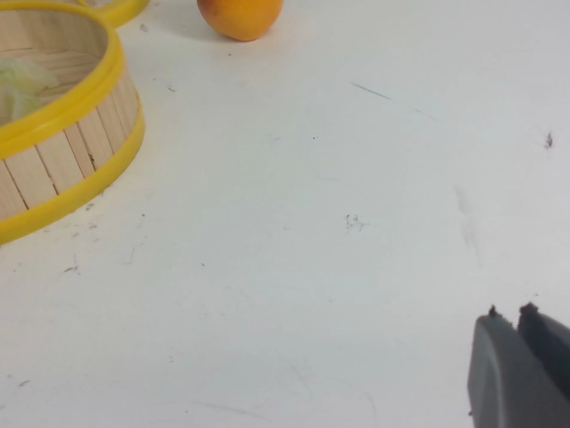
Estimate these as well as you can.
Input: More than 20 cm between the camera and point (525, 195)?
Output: yes
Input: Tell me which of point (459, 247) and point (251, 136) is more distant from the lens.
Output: point (251, 136)
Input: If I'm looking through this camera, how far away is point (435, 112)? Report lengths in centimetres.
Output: 39.3 cm
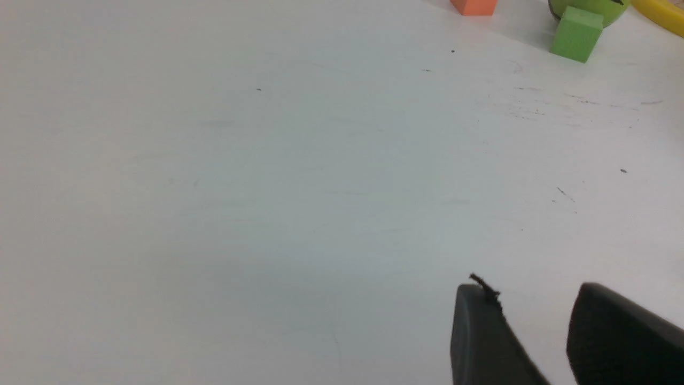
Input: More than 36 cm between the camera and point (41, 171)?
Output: no
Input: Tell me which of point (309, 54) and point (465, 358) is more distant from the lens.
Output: point (309, 54)
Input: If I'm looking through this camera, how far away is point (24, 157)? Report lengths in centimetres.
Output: 27.4 cm
